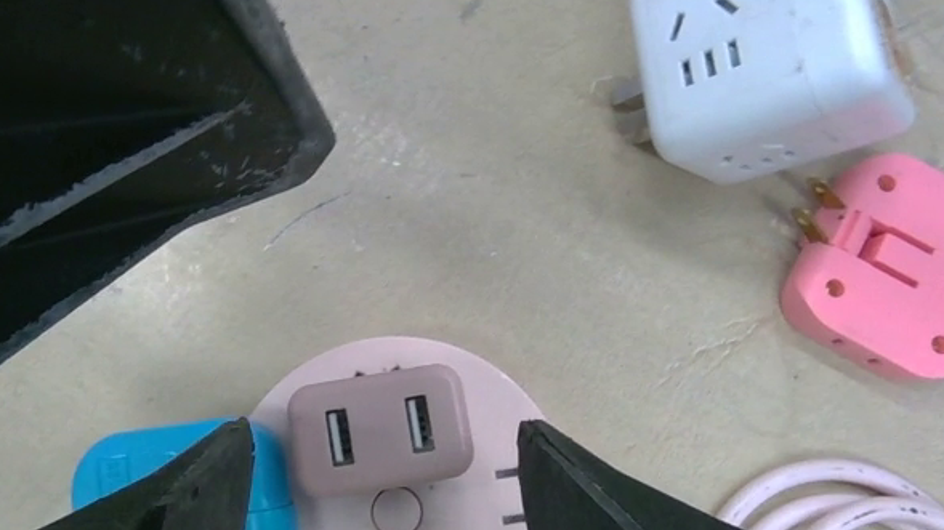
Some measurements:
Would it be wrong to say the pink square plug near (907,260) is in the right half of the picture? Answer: no
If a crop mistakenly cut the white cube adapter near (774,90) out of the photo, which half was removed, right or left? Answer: right
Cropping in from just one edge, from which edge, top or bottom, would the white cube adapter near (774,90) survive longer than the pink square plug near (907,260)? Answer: bottom
